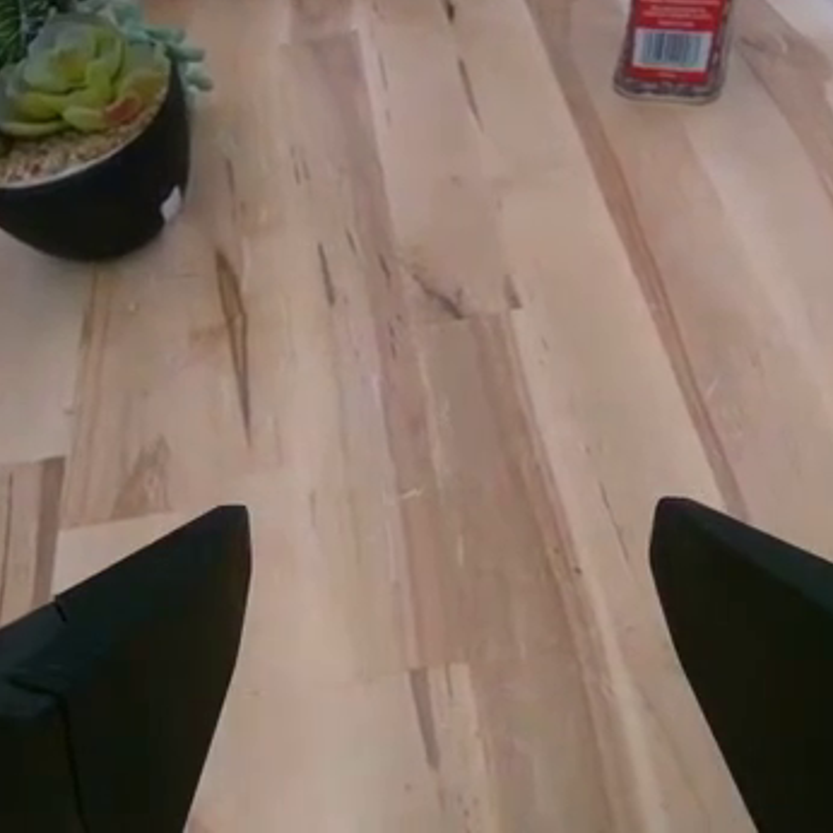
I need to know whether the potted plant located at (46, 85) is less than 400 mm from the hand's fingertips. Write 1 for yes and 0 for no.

1

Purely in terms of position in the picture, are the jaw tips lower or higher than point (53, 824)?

higher

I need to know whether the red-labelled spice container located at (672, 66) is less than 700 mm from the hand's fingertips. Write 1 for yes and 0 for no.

1

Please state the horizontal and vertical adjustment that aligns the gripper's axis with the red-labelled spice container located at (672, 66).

right by 113 mm and up by 80 mm

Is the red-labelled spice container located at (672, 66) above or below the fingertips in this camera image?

above

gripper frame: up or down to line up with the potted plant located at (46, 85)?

up

